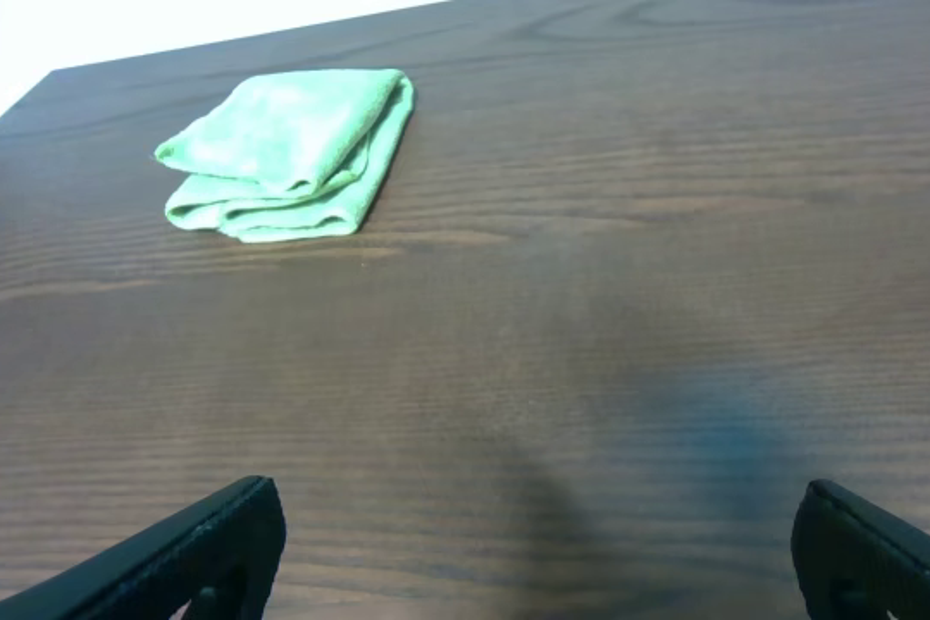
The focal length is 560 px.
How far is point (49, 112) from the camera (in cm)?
52.7
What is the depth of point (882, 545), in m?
0.072
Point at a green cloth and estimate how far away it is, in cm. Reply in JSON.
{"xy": [285, 155], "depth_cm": 35.3}
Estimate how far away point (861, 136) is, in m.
0.316
